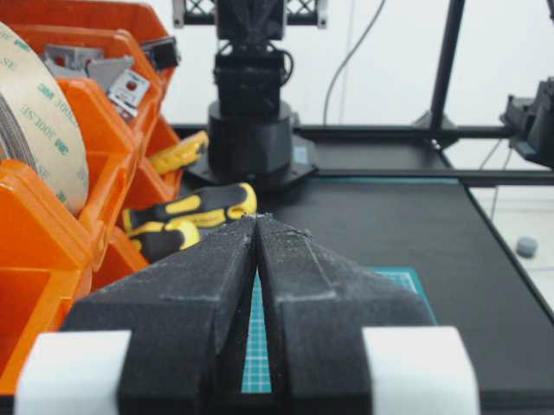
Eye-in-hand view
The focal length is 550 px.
- what is distance of the spot at pixel (117, 71) to the camera
Tell me briefly.
- Roughly 348 millimetres.
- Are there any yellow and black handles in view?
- Yes, there are.
- Work out how far the orange container rack located at (51, 233) is from the camera's viewpoint. Tell me briefly.
- 204 millimetres or so.
- Figure out whether the spot at pixel (365, 92) or the spot at pixel (259, 61) is nearer the camera. Answer in a sentence.
- The spot at pixel (259, 61) is closer.
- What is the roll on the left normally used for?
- It looks like a roll of tape, which is normally used for sticking things together.
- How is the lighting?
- Bright and fairly even.
- Give the 3D distance separating the orange container rack located at (51, 233) and the spot at pixel (510, 103). Answer in a sentence.
- I get 932 millimetres.
